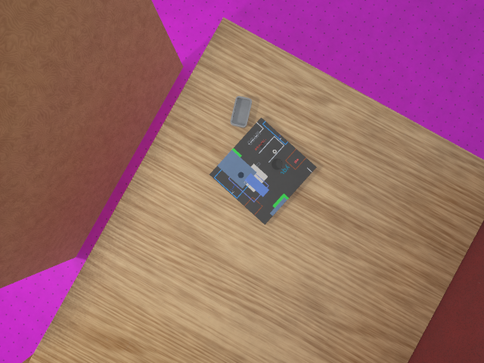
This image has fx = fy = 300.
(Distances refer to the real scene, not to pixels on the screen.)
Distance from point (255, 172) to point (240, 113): 14.3 centimetres
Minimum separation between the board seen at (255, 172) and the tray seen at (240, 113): 1.2 centimetres
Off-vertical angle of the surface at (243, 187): 90°
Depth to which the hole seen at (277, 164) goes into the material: 0.6 centimetres
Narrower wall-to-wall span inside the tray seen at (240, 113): 3.2 centimetres
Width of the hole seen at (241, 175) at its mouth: 1.4 centimetres
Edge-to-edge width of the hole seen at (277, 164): 2.6 centimetres
